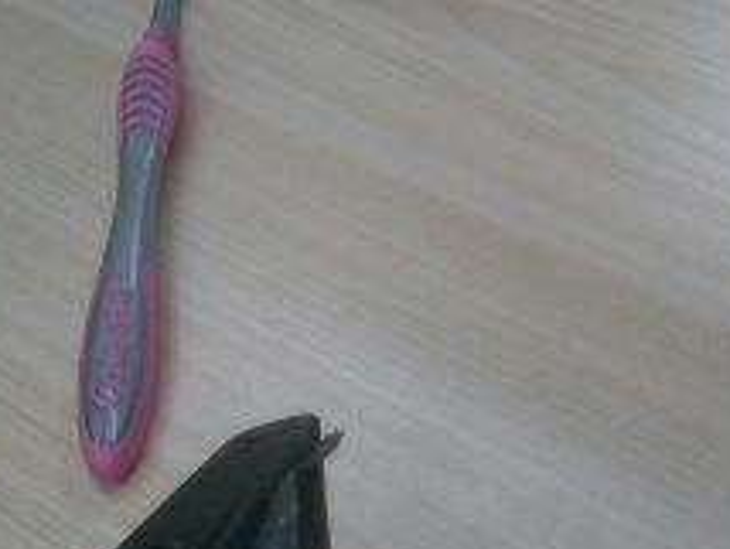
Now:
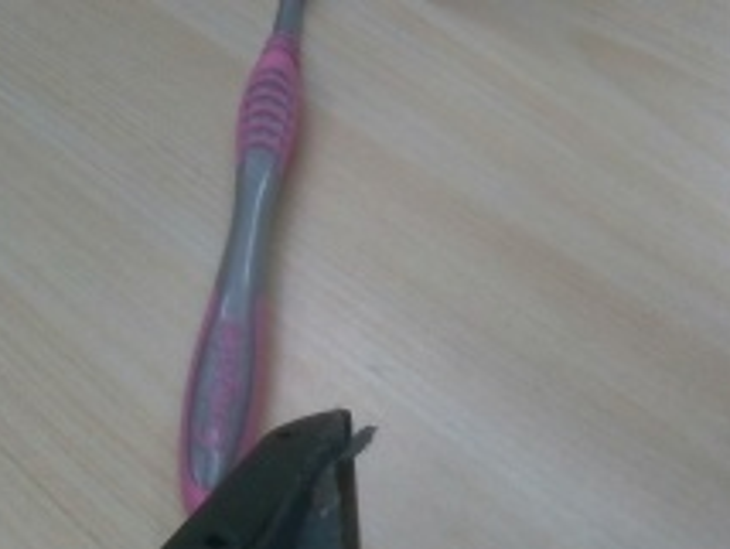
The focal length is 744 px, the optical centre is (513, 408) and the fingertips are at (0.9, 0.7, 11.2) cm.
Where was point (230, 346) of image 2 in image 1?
[119, 310]
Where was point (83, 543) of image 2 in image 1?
out of view
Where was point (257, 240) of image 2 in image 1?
[144, 215]
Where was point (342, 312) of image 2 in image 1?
[238, 275]
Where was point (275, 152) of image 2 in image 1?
[157, 132]
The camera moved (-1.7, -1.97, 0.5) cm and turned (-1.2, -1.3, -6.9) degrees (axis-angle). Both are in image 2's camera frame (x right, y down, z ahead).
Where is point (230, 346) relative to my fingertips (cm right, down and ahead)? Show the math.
Same point in image 1: (119, 310)
Lens distortion: small
Without the rotation = (119, 310) rotated by (1.2, 1.3, 6.9) degrees = (154, 250)
Shift in y = 250 - 346 = -96 px
Pixels from centre = 250 - 408 = -158 px
Depth = (focal length * move down - pixels from centre * move ahead) / shift = (744 * (-1.97) - (-158) * 0.5) / (-96) = (-1465.68 - (-79)) / (-96) = -1386.68 / (-96) = 14.4 cm
Right of the camera = (x - centre x) * depth / focal length = (230 - 513) * 14.4 / 744 = -5.5 cm
Down from the camera = (y - centre y) * depth / focal length = (346 - 408) * 14.4 / 744 = -1.2 cm
Offset = (right, down, depth) - fingertips = (-5.5, -1.2, 14.4) - (0.9, 0.7, 11.2) = (-6.4, -1.9, 3.2) cm
Between the fingers? no
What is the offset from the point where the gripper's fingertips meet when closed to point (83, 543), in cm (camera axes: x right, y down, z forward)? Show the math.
Same point in image 1: out of view, so can't triangulate
Depth: about 13.6 cm
Right of the camera = (x - centre x) * depth / focal length = (83 - 513) * 13.6 / 744 = -7.9 cm
Down from the camera = (y - centre y) * depth / focal length = (543 - 408) * 13.6 / 744 = 2.5 cm
Offset = (right, down, depth) - fingertips = (-7.9, 2.5, 13.6) - (0.9, 0.7, 11.2) = (-8.8, 1.8, 2.4) cm
Between the fingers? no
